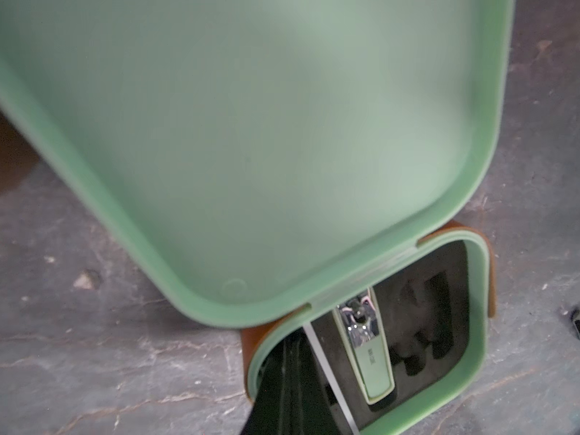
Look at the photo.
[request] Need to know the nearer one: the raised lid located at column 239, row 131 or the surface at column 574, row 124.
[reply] the raised lid located at column 239, row 131
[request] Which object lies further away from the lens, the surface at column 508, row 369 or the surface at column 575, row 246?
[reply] the surface at column 508, row 369
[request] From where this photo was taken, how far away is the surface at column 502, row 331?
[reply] 165 millimeters
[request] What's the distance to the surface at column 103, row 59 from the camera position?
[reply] 55 millimeters
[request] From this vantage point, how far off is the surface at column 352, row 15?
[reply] 60 millimeters
